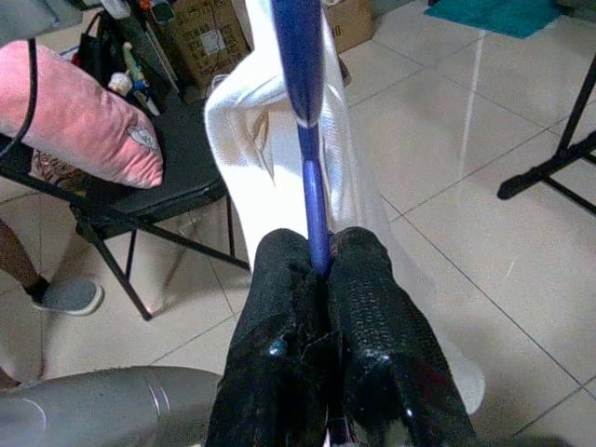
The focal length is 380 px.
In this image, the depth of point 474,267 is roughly 35.9 inches.
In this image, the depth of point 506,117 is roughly 47.6 inches.
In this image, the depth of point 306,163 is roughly 3.4 inches.
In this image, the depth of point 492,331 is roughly 32.2 inches.
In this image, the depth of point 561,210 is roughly 37.4 inches.
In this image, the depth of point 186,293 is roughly 45.6 inches.
